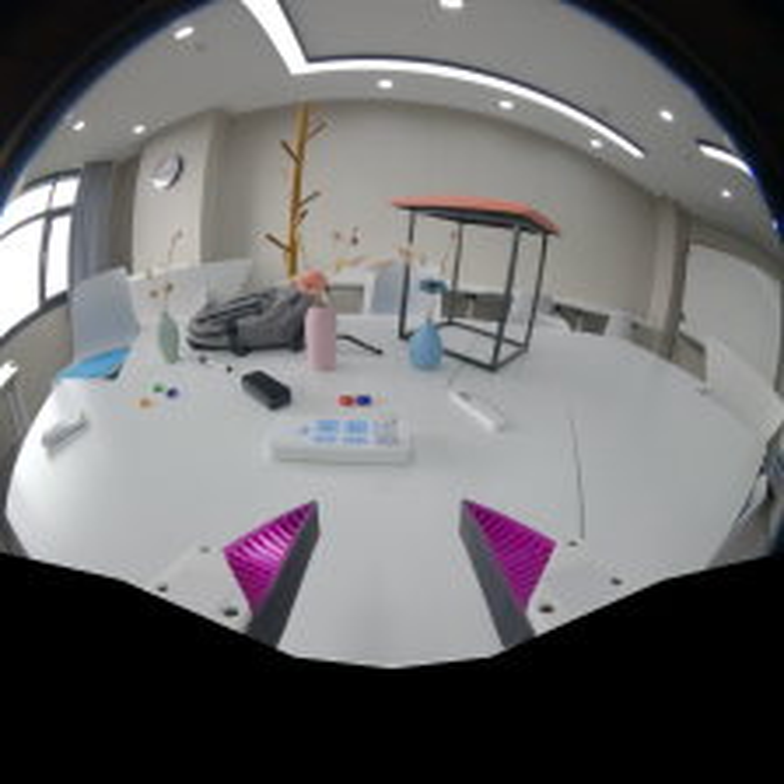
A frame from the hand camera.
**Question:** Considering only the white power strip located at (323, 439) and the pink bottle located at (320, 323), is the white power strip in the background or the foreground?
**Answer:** the foreground

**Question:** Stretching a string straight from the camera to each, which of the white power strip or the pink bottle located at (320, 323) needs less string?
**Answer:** the white power strip

